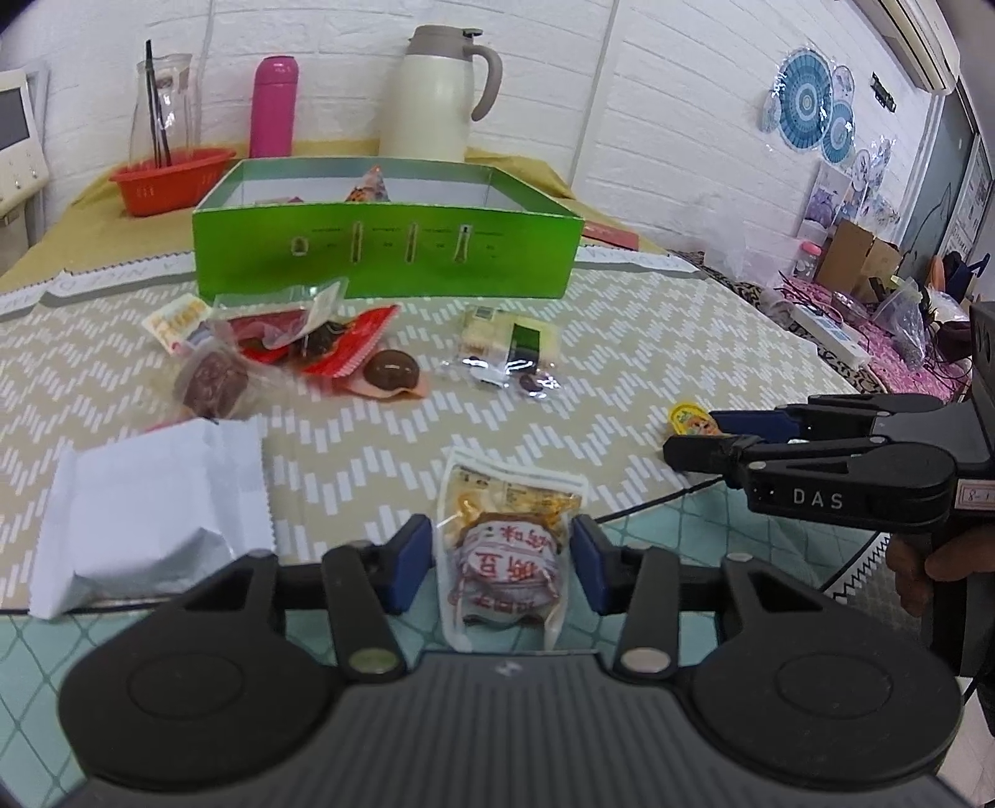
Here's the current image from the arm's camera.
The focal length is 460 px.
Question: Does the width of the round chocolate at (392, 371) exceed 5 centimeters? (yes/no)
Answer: No

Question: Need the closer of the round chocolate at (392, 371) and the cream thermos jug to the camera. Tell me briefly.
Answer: The round chocolate is nearer.

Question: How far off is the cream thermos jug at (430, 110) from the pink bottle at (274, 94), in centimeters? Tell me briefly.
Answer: Looks like 21.6 centimeters.

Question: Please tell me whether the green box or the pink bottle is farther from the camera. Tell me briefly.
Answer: That would be the pink bottle.

